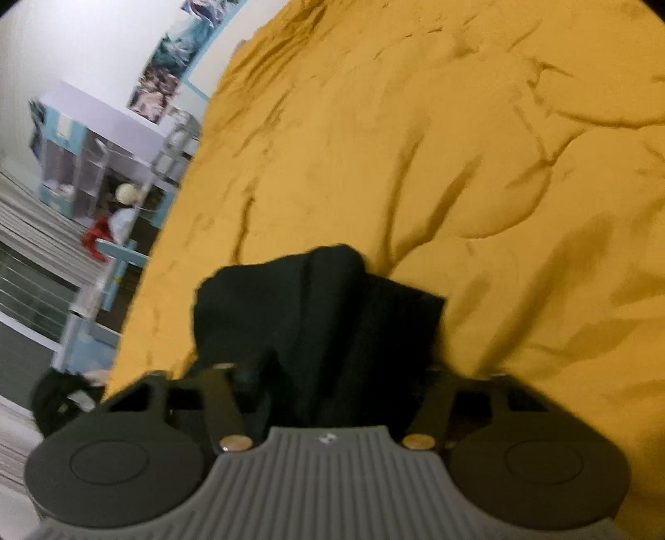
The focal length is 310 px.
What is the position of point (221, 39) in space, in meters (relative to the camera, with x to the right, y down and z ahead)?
(-0.602, -1.312, 1.244)

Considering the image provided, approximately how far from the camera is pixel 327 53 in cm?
63.4

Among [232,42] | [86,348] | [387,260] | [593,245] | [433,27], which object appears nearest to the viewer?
[593,245]

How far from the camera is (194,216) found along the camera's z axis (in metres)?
0.81

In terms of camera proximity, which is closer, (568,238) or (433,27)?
(568,238)

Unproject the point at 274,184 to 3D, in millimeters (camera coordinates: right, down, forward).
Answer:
(-73, -123, 380)

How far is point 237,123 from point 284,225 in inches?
40.48

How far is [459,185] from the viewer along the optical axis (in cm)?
14.8

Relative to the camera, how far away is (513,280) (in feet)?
0.35

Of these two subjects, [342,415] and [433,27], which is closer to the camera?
[342,415]

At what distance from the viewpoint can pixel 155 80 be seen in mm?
1451

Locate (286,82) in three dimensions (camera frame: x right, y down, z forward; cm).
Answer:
(-14.3, -61.1, 82.0)

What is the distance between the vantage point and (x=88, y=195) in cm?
210.0

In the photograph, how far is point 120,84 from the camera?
4.672ft

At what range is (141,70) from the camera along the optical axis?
137.3cm

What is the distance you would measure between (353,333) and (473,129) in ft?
0.45

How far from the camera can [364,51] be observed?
1.315 ft

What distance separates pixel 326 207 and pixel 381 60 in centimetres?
23.7

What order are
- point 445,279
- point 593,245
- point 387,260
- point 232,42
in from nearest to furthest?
point 593,245 → point 445,279 → point 387,260 → point 232,42

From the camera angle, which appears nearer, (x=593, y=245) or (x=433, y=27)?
(x=593, y=245)

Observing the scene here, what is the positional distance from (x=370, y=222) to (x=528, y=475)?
17.0 centimetres

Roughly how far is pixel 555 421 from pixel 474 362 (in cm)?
5.0

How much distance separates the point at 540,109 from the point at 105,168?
273.0 cm
